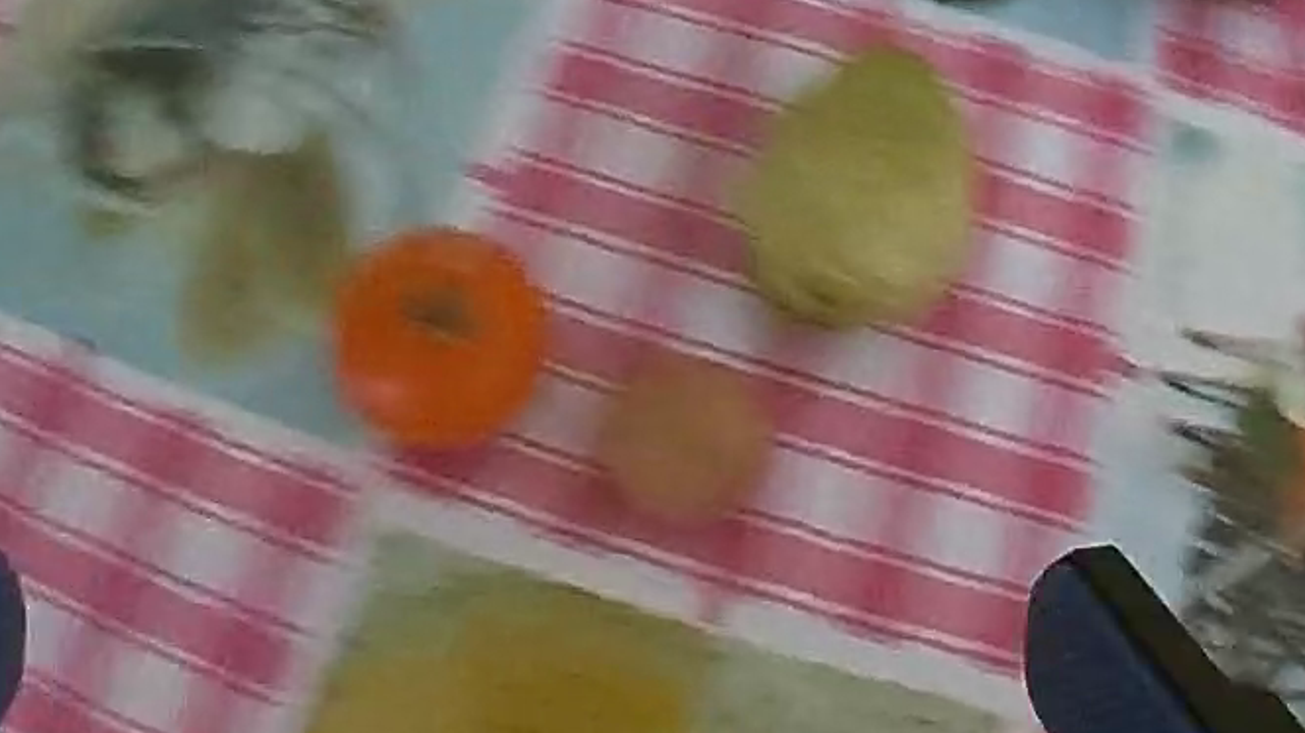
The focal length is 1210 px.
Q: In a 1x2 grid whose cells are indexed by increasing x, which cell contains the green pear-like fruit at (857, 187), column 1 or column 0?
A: Column 1.
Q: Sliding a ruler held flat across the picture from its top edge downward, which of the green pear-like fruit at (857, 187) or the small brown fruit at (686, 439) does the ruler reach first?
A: The green pear-like fruit.
